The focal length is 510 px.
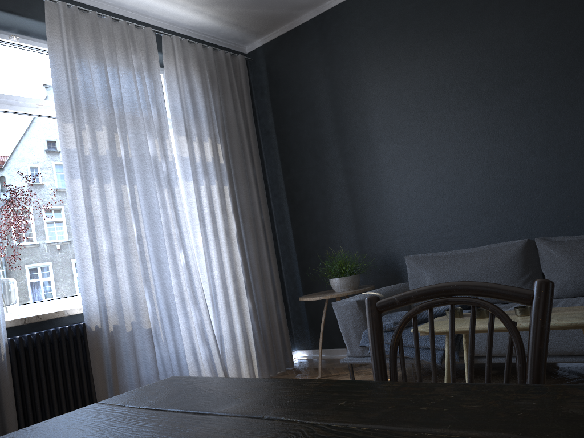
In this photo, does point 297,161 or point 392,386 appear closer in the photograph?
point 392,386

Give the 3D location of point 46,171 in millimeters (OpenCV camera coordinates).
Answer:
(-1649, -374, 3395)

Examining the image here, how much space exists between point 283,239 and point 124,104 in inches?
74.9

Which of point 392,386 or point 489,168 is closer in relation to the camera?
point 392,386

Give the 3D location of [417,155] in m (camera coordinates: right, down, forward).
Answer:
(0.96, -0.54, 3.86)

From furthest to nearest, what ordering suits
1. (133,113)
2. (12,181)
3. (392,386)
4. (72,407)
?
(133,113), (12,181), (72,407), (392,386)

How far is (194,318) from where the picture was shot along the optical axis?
362 centimetres

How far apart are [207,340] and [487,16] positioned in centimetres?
299

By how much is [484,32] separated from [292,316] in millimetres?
2822

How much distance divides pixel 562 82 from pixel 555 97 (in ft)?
0.33

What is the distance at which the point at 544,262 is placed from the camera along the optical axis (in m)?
3.06

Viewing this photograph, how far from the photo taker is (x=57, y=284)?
10.9ft

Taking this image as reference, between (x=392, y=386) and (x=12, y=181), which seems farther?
(x=12, y=181)

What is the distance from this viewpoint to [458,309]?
7.22 feet

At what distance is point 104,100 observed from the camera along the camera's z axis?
337 cm

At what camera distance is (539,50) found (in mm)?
3295

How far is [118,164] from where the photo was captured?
3.33m

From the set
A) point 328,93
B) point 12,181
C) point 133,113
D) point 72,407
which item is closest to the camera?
point 72,407

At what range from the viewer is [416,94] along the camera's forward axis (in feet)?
12.6

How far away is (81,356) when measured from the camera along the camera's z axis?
2.99 m

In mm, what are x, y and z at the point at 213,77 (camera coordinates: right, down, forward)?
(-651, -1243, 4198)

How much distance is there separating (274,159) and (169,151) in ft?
4.26

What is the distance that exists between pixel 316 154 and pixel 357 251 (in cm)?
92
